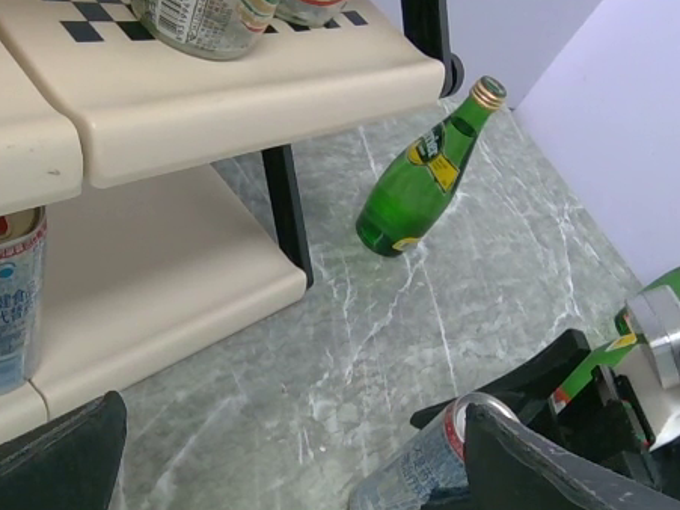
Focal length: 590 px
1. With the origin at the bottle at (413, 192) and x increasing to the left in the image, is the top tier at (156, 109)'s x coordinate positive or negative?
positive
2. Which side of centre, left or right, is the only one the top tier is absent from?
right
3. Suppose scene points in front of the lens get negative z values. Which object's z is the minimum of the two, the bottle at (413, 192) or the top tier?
the bottle
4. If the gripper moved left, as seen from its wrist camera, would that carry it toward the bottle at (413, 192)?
no
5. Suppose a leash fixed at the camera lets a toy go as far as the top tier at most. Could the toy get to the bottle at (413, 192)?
no
